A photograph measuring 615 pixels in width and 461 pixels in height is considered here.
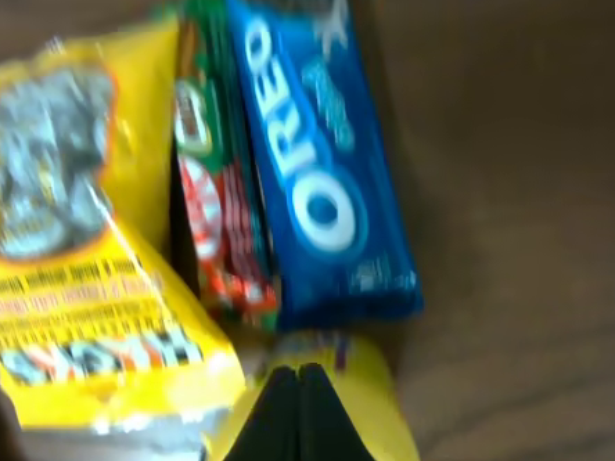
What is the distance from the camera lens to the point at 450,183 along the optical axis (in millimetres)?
192

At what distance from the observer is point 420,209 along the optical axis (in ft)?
0.632

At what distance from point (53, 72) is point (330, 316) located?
14.2 cm

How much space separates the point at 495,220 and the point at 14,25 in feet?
0.780

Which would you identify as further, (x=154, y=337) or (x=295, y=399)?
(x=154, y=337)

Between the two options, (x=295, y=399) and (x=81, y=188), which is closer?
(x=295, y=399)

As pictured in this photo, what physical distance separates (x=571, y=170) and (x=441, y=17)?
0.275ft

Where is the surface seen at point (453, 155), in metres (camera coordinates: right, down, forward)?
(0.061, -0.031, 0.192)

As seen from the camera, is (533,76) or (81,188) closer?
(81,188)

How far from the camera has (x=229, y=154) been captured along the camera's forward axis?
17.6cm

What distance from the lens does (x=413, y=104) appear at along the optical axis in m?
0.193

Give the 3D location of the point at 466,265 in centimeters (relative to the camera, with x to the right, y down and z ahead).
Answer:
(6.7, 1.5, 19.1)

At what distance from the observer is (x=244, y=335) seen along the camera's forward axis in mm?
197

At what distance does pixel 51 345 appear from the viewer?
0.173 meters

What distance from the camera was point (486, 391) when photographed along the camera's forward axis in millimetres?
191

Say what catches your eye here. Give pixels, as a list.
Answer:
- small yellow packet [371, 418]

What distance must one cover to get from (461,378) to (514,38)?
14.4 centimetres

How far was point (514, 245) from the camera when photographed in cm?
19.0
